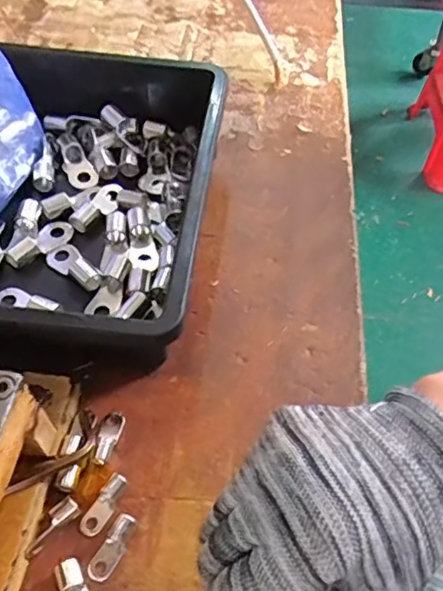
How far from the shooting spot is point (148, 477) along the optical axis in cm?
31.6

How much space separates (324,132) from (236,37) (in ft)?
0.52

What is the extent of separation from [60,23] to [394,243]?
3.176 ft

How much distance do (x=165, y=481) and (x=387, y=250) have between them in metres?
1.12

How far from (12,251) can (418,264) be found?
3.569ft

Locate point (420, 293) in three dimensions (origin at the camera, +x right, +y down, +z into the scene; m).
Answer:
(0.455, -0.003, 1.250)

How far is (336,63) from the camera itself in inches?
21.32

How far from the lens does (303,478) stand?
7.42 inches

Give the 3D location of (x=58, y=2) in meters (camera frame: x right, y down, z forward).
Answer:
(-0.167, -0.303, 0.598)

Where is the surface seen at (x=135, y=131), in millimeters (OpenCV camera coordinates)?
(-69, -134, 469)

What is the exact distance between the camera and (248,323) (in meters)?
0.37

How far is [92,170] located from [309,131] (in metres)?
0.19

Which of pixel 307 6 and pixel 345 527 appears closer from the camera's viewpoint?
pixel 345 527

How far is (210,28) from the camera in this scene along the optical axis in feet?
1.88

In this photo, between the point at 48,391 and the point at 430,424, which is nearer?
the point at 430,424

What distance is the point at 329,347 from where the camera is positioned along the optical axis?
0.36 m

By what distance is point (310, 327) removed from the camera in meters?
0.37

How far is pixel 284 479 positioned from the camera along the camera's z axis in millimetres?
192

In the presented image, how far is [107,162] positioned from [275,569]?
1.112 feet

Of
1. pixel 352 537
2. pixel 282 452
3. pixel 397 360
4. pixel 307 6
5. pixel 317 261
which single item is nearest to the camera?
pixel 352 537

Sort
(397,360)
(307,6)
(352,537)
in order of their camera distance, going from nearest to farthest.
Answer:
(352,537) → (307,6) → (397,360)

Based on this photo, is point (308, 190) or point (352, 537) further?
point (308, 190)

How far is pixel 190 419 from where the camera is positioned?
13.20 inches
